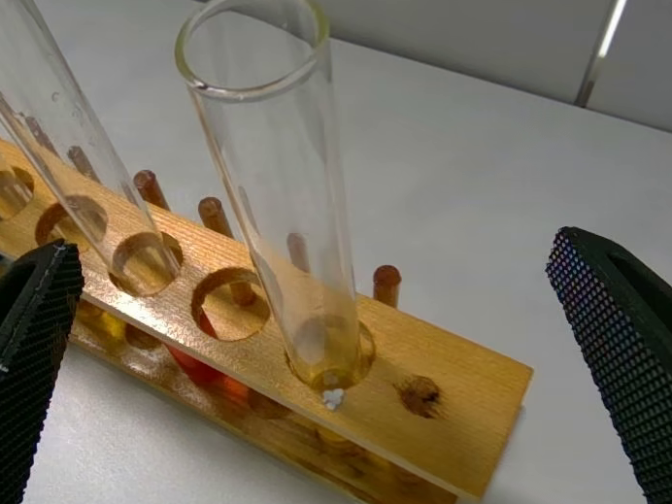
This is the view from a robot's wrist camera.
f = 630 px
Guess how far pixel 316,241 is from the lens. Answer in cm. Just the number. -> 10.9
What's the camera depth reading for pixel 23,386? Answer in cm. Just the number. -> 9.0
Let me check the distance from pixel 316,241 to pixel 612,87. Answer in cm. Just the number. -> 24.8
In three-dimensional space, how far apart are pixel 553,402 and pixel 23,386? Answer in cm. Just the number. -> 20.0
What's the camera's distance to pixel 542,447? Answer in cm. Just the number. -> 23.1
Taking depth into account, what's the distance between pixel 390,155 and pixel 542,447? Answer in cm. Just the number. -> 14.9
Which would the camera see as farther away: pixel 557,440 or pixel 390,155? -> pixel 390,155
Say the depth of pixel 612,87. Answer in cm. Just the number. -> 30.7
